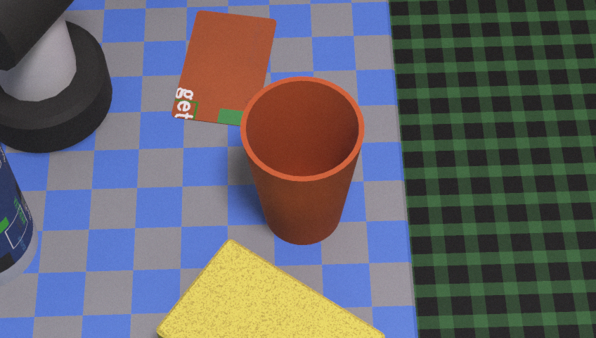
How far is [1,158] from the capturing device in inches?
23.48

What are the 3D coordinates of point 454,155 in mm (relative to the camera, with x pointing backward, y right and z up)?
(-1456, 199, 17)

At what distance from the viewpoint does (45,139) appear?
0.69m

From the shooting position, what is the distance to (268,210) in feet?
2.13

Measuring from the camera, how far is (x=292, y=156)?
2.219 feet

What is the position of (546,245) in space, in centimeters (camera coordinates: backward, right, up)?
(-139.1, 30.2, -9.3)

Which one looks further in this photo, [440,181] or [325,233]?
[440,181]

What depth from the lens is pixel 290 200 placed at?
61.6 centimetres

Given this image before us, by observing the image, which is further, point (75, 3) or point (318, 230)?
point (75, 3)

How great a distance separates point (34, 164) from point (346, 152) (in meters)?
0.20

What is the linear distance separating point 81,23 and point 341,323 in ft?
0.94

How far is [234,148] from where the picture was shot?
71.1 centimetres

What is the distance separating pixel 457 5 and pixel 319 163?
3.115 feet

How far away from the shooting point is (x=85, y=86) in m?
0.69

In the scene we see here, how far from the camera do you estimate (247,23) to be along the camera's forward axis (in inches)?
29.87

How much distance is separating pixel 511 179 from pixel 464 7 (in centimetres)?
27.6

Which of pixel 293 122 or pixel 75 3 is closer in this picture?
pixel 293 122

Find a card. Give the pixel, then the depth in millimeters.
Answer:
(223, 67), 741 millimeters
